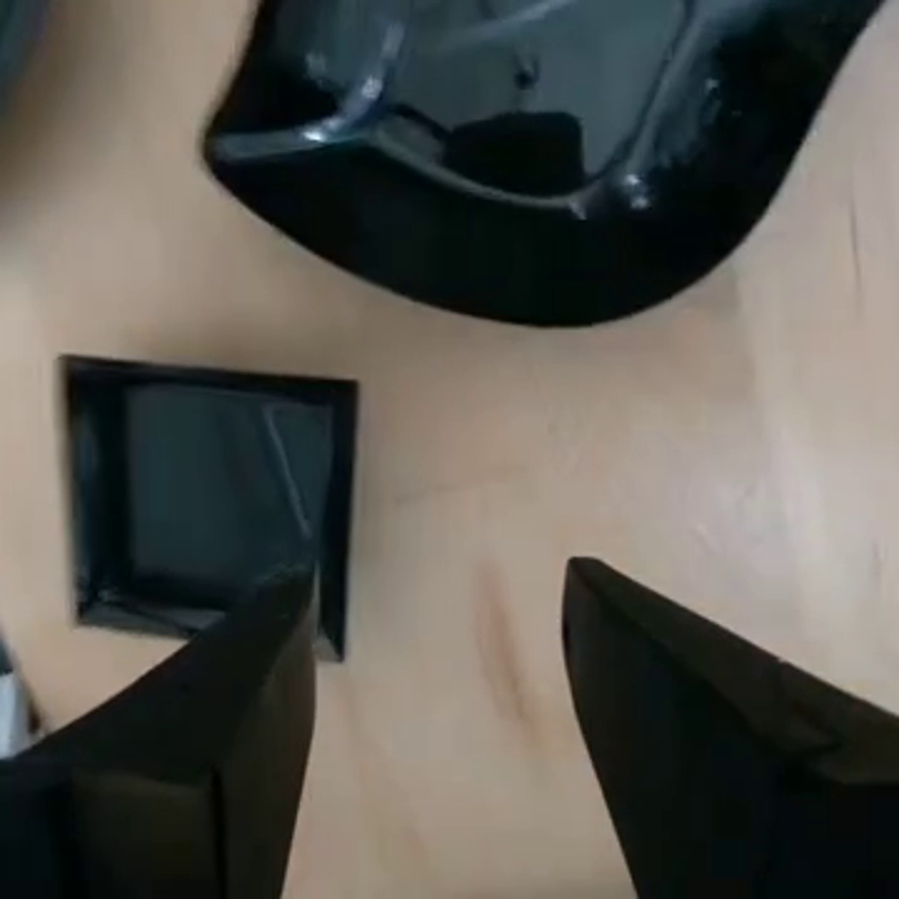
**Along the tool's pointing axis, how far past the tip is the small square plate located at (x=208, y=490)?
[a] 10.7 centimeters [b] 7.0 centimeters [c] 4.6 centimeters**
b

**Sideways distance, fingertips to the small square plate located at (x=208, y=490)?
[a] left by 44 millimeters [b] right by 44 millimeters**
a

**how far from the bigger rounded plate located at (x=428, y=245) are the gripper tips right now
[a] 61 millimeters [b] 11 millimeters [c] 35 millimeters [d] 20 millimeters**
a

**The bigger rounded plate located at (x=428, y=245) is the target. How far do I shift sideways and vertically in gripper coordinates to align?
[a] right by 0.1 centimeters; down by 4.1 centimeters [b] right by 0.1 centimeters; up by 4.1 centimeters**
b

